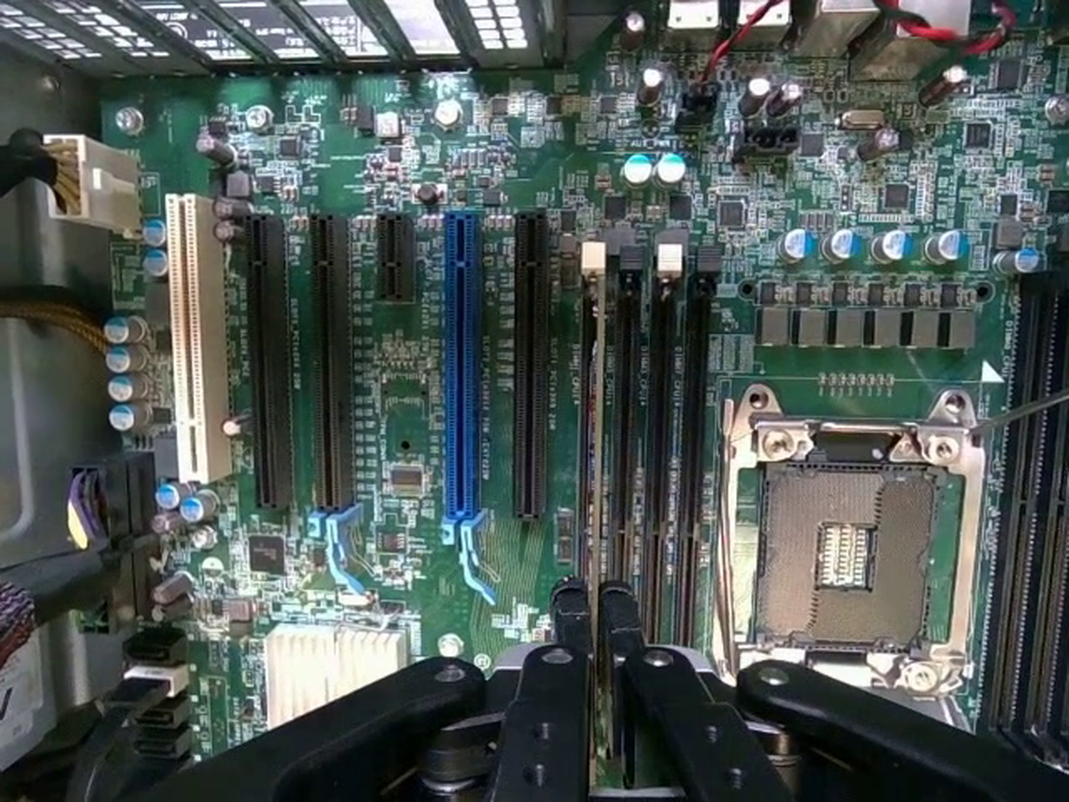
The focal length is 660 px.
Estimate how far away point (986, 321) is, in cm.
18.7
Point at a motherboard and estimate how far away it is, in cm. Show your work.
Position in the image: (470, 338)
Edge pixels: (113, 397), (1045, 362)
Apparent span = sqrt((1045 - 113)^2 + (397 - 362)^2) = 933 px
Real span: about 27.6 cm
Distance = focal length * real span / apparent span = 660 * 27.6 / 933 = 19.5 cm
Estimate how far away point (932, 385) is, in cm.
19.0
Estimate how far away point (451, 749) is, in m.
0.096
